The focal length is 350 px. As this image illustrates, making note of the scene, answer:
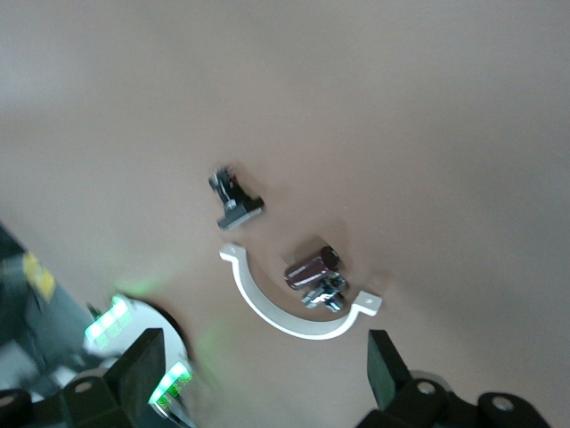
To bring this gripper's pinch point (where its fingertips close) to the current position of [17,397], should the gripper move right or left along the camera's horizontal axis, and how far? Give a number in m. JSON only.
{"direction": "left", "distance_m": 0.066}

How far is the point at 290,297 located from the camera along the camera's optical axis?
442mm

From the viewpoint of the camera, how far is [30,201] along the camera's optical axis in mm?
624

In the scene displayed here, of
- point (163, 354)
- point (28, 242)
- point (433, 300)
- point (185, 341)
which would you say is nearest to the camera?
point (163, 354)

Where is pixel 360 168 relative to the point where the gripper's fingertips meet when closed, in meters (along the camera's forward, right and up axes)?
(0.159, 0.078, 0.109)

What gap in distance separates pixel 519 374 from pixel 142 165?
0.49 m

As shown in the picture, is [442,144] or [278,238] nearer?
[442,144]

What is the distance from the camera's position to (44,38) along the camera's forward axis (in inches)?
16.75

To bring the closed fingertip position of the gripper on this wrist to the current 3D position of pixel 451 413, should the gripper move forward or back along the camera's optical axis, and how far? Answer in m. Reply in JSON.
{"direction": "back", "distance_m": 0.065}

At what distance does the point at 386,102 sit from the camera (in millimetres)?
288

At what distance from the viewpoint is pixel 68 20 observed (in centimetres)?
39.7

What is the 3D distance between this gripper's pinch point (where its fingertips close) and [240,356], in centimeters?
42.2

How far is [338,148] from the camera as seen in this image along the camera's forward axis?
1.064 feet

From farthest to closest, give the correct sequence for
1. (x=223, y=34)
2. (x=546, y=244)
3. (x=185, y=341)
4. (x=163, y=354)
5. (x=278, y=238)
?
1. (x=185, y=341)
2. (x=278, y=238)
3. (x=223, y=34)
4. (x=546, y=244)
5. (x=163, y=354)

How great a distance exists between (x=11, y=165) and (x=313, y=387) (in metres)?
0.63

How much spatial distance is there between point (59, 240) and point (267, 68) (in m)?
0.55

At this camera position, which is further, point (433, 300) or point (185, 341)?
point (185, 341)

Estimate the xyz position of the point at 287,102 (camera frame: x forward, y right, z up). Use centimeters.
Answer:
(32.6, -0.1, 10.9)

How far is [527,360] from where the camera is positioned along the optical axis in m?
0.34

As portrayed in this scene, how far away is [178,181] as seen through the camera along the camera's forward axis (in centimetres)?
43.6

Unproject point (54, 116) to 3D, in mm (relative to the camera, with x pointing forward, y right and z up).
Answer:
(486, -331, 144)

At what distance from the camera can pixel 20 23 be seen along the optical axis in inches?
17.00

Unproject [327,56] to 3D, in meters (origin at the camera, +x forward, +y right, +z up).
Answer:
(0.292, 0.034, 0.137)

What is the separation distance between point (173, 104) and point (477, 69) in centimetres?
30.1

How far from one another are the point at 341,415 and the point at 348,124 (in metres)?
0.42

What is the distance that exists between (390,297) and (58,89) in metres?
0.50

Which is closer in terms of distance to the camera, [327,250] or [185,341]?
[327,250]
